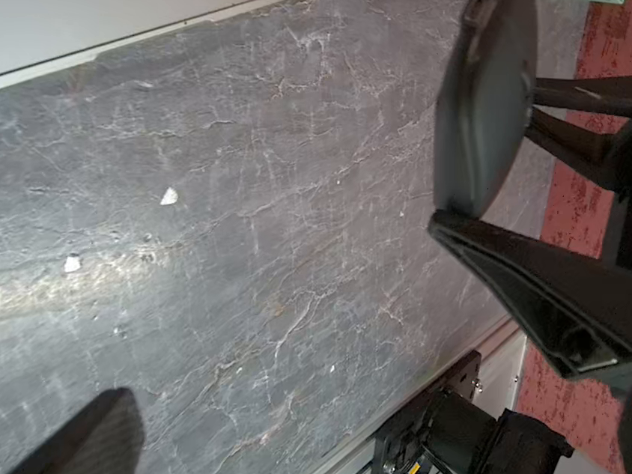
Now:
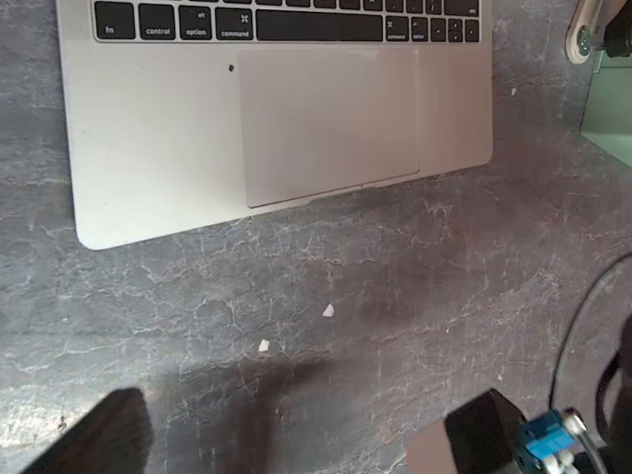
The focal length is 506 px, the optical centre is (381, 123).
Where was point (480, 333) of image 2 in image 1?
[377, 175]
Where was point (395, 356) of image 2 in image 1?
[275, 226]
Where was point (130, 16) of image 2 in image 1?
out of view
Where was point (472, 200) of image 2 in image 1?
[357, 23]
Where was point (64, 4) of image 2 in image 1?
out of view
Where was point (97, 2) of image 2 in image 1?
out of view
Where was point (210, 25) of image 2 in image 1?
out of view
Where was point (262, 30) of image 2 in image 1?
out of view
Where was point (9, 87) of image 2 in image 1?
out of view
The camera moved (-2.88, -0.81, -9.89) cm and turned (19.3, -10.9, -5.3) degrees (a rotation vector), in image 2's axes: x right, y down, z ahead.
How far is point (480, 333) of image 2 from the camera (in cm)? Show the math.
In image 1: (377, 175)
Lens distortion: small, but non-square pixels can throw off triangulation
Depth by eye ≈ 44.6 cm
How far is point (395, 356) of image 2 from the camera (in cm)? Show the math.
In image 1: (275, 226)
Lens distortion: small, but non-square pixels can throw off triangulation
Depth by eye ≈ 38.3 cm
